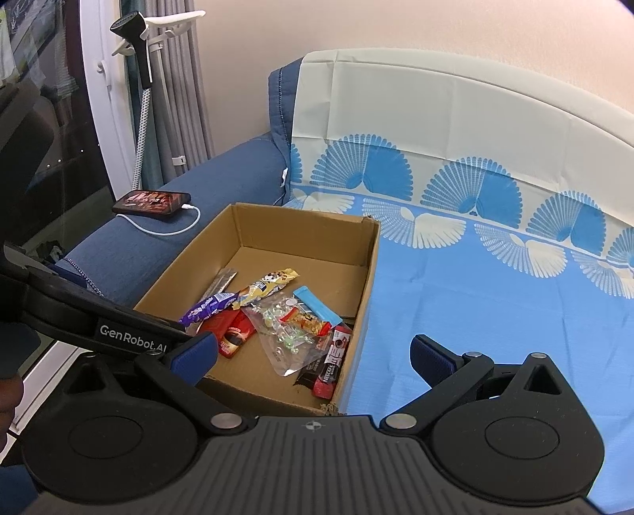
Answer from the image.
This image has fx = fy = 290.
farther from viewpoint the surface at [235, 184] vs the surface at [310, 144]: the surface at [310, 144]
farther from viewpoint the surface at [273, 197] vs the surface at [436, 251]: the surface at [273, 197]
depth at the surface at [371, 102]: 64.6 centimetres
